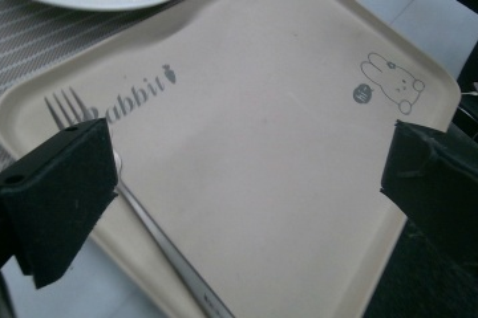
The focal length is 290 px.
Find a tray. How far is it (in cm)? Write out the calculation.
Location: (251, 93)
Edge pixels: (121, 33), (398, 233)
Size in the image = sqrt((398 - 121)**2 + (233 - 33)**2) = 342 px
Physical size ~ 27.2 cm
Depth = focal length * physical size / size in the image = 290 * 27.2 / 342 = 23.1 cm
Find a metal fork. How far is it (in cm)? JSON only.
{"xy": [71, 109], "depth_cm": 20.3}
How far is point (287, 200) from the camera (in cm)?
21.6
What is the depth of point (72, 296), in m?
0.158
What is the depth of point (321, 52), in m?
0.303
